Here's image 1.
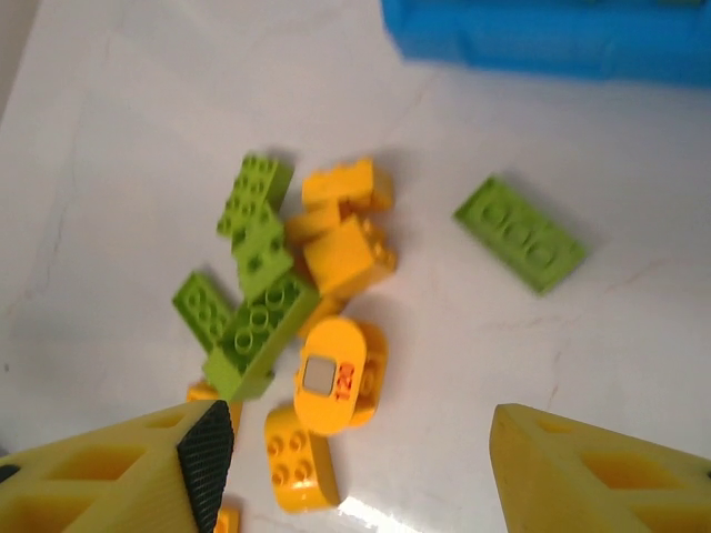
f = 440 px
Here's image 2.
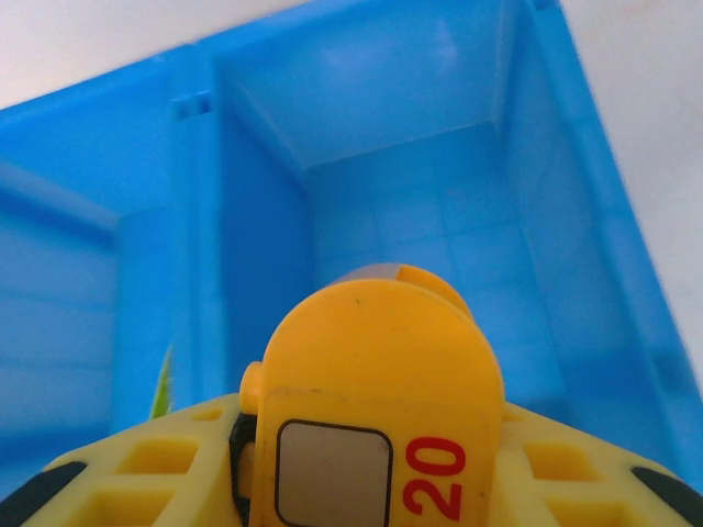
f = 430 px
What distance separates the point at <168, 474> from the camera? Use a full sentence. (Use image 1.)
Relative to the camera, the point at <168, 474> sits at a depth of 2.6 inches.
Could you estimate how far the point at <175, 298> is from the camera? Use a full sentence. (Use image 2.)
The depth of the point at <175, 298> is 6.5 inches.
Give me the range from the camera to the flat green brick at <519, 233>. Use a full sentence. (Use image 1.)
The z-distance from the camera to the flat green brick at <519, 233> is 8.9 inches.
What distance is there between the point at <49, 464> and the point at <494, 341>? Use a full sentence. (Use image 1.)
The point at <494, 341> lies at a distance from the point at <49, 464> of about 8.1 inches.
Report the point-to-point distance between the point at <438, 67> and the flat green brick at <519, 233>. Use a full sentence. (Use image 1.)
Going straight from the point at <438, 67> to the flat green brick at <519, 233> covers 4.9 inches.
